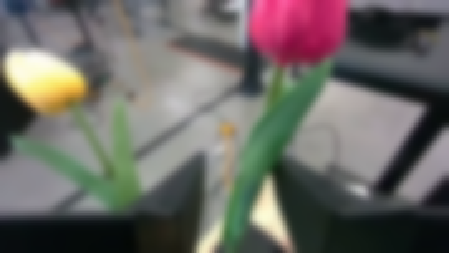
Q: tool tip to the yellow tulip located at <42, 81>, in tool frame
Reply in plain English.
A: Reaching the yellow tulip located at <42, 81> means the fingers travel 11.7 cm left, 3.3 cm up and 3.7 cm forward.
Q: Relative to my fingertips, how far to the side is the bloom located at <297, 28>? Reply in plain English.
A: The left-right offset of the bloom located at <297, 28> with respect to the end effector is 1.6 cm right.
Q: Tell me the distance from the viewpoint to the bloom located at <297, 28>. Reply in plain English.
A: The picture puts the bloom located at <297, 28> at a depth of 8.0 cm.
